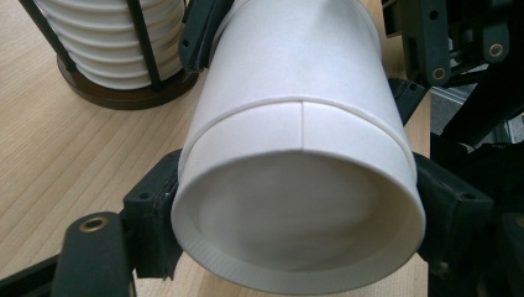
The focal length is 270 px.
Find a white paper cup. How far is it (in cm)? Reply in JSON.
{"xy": [297, 213], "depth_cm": 7.9}
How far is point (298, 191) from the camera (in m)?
0.074
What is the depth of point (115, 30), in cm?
15.7
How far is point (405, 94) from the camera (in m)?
0.110
